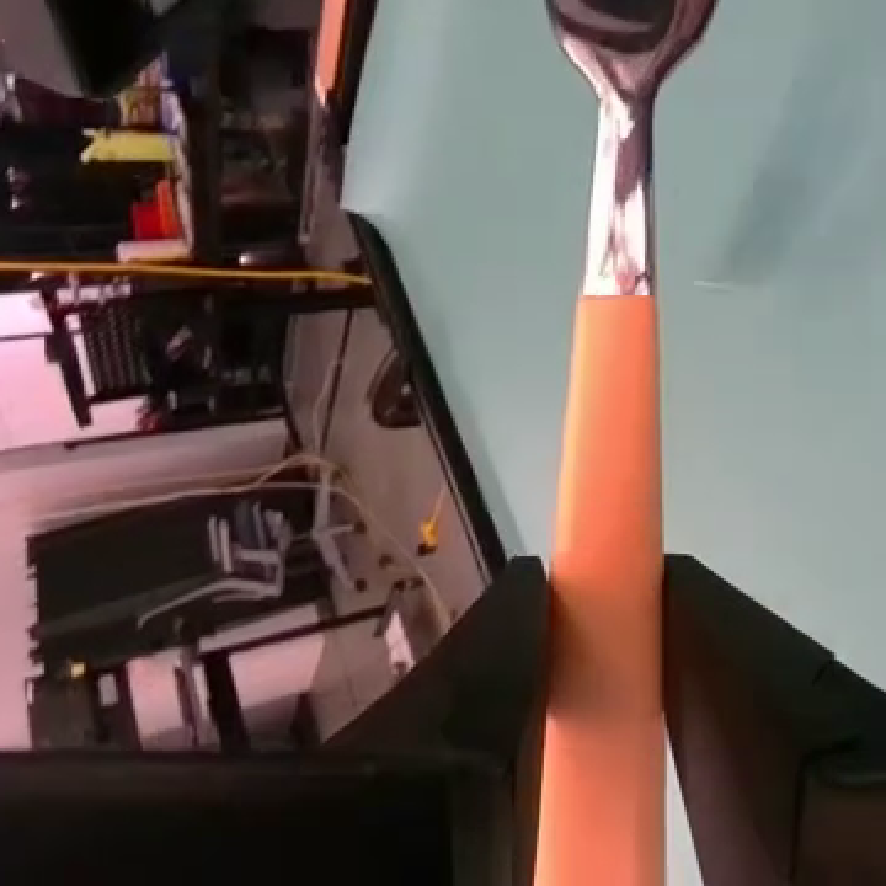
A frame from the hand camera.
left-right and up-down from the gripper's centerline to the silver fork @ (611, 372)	Right 0.1 cm / up 3.0 cm
